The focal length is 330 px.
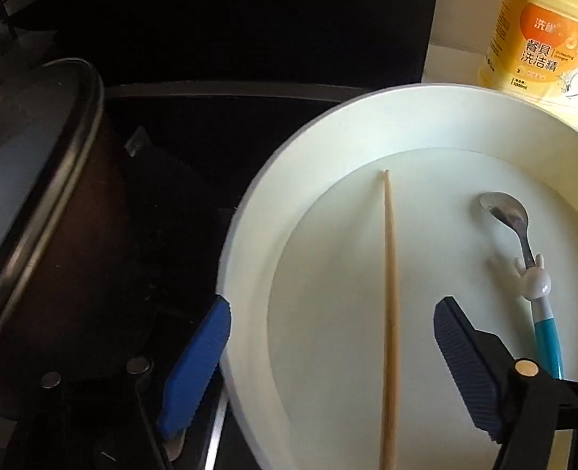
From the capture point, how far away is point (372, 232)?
204 millimetres

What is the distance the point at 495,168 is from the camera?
21.3 cm

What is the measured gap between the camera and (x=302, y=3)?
23.2cm

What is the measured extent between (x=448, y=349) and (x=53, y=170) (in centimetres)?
13.2

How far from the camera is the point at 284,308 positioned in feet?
0.612

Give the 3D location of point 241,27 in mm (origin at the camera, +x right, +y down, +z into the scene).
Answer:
(-51, -193, 266)

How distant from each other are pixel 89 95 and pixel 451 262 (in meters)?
0.208

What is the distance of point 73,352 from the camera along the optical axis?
9.9 cm

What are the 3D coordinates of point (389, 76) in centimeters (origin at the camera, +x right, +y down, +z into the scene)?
(9.2, -15.0, 27.4)

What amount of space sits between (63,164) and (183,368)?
0.069 m

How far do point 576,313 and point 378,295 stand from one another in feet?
0.466

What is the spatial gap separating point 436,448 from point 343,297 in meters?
0.103

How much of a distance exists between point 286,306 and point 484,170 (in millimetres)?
176

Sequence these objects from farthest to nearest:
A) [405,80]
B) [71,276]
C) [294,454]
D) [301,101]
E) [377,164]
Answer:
[301,101], [405,80], [377,164], [294,454], [71,276]

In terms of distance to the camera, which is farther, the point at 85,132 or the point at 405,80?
the point at 405,80

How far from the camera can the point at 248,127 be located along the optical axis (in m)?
0.301

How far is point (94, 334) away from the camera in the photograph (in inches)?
4.30

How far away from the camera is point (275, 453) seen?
0.360 ft

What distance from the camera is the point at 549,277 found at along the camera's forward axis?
0.503ft

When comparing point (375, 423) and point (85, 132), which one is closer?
point (85, 132)

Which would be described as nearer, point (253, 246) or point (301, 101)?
point (253, 246)

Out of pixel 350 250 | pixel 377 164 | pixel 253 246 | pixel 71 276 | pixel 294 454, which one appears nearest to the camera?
pixel 71 276

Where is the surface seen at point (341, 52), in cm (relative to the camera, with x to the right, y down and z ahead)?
(4.4, -16.7, 26.6)
